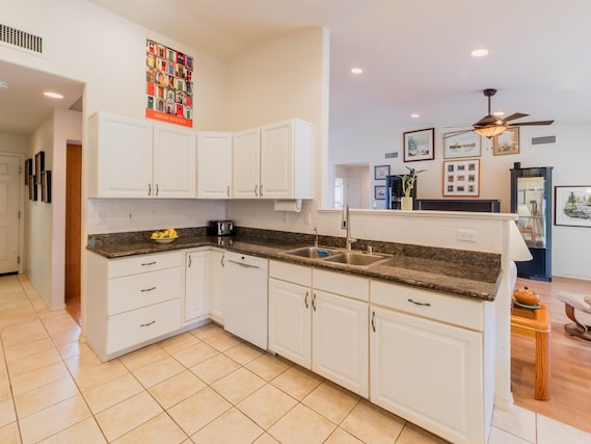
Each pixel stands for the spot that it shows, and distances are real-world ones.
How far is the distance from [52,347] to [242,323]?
1.76 metres

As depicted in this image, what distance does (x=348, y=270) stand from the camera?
193 cm

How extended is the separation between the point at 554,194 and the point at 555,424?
16.9 feet

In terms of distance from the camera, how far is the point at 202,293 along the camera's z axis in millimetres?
3049

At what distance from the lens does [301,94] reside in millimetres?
3141

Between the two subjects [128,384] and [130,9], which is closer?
[128,384]

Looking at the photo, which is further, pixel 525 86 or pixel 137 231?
pixel 525 86

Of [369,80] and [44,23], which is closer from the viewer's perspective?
[44,23]

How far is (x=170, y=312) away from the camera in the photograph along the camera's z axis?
9.26ft

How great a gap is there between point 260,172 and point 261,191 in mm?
203

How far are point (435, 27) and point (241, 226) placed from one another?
116 inches

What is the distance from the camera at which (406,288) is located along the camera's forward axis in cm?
168

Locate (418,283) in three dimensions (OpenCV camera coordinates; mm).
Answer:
(675, 338, 1620)

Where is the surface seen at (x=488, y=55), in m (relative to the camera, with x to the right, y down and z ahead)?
(2.13, -1.83, 3.23)

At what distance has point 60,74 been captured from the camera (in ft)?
8.60

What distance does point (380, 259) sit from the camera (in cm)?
235

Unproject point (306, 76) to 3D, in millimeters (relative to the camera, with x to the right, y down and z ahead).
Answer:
(121, -1517, 3093)

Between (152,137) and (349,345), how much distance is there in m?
2.59

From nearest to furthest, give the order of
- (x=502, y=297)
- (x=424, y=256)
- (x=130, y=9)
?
(x=502, y=297) → (x=424, y=256) → (x=130, y=9)

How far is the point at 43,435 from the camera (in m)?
1.72

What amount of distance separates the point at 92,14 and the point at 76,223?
2.72 meters

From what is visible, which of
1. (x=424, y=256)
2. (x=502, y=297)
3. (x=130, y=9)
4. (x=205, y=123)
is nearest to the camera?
(x=502, y=297)

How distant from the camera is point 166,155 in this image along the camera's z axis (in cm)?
304
